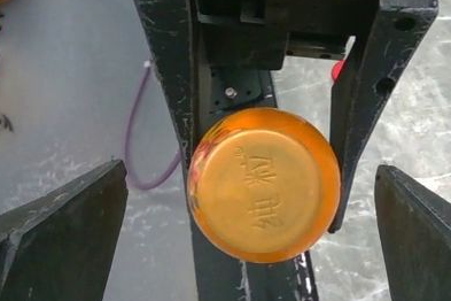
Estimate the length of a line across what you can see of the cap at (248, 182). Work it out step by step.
True size ≈ 4.9 cm
Endpoints: (189, 173), (340, 198)
Size in the image = sqrt((340 - 189)^2 + (198 - 173)^2) = 153 px
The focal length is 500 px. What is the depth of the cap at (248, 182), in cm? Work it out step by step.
Depth = focal length * true size / size in the image = 500 * 4.9 / 153 = 16.0 cm
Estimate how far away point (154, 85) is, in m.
0.641
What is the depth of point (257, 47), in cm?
23.8
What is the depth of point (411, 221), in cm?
11.0
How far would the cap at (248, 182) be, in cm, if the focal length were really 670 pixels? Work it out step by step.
Depth = focal length * true size / size in the image = 670 * 4.9 / 153 = 21.5 cm
